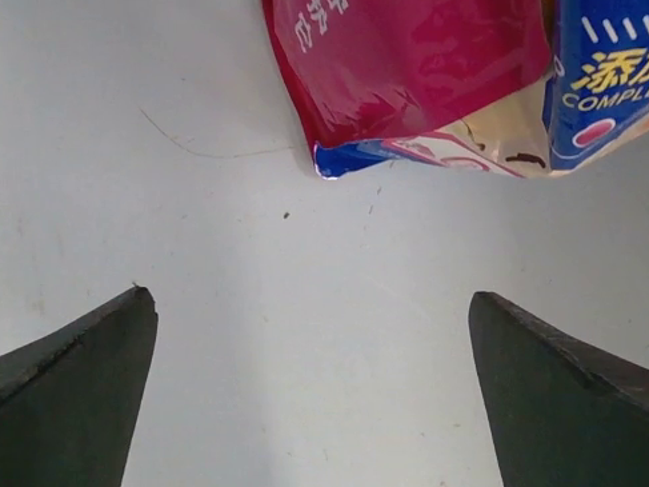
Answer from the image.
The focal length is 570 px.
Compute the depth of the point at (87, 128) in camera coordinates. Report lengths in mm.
approx. 277 millimeters
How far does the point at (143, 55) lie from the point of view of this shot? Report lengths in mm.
approx. 281 millimeters
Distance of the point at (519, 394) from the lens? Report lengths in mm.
approx. 115 millimeters
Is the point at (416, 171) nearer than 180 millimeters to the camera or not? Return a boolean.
false
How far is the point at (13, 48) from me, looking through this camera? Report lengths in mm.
approx. 269 millimeters
